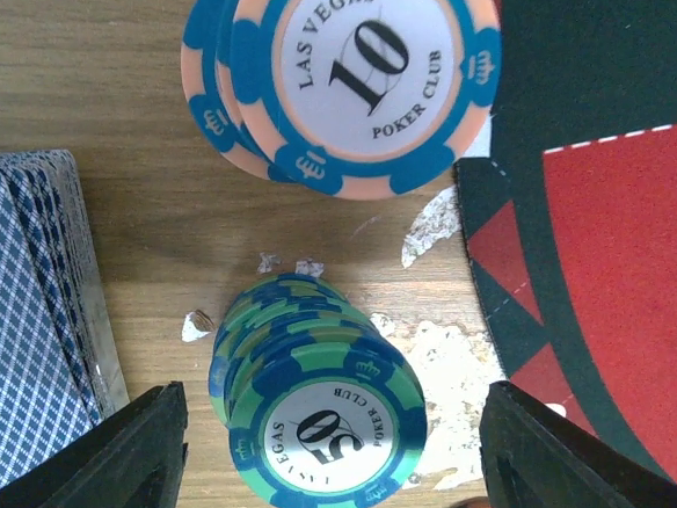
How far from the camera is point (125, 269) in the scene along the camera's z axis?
0.122 meters

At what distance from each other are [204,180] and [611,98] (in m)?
0.109

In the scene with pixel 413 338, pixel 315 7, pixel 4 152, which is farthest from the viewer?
pixel 413 338

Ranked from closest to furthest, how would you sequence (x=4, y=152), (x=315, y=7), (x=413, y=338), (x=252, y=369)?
(x=315, y=7) < (x=252, y=369) < (x=4, y=152) < (x=413, y=338)

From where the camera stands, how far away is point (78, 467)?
0.199 feet

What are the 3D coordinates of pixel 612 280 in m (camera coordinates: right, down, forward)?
(0.081, 0.008, 0.135)

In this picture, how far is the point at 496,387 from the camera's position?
0.289 feet

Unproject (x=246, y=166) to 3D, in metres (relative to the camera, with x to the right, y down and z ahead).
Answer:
(-0.017, -0.016, 0.084)

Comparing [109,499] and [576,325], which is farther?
[576,325]

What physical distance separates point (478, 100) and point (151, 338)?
10.6 cm

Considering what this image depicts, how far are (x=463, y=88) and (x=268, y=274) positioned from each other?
7.6 cm

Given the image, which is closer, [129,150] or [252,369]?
[252,369]

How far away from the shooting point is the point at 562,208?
127 millimetres

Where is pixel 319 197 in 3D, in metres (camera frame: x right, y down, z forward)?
(-0.005, -0.015, 0.122)

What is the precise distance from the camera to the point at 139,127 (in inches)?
4.39

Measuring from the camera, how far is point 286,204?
0.121 metres

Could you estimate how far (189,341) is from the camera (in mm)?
130

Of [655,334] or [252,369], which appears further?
[655,334]

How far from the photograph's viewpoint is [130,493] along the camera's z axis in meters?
0.070

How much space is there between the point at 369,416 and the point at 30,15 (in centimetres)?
11.7

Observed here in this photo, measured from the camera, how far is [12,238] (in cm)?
8.9

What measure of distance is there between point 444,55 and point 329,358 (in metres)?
0.056

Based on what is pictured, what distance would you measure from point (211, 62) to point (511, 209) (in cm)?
8.7
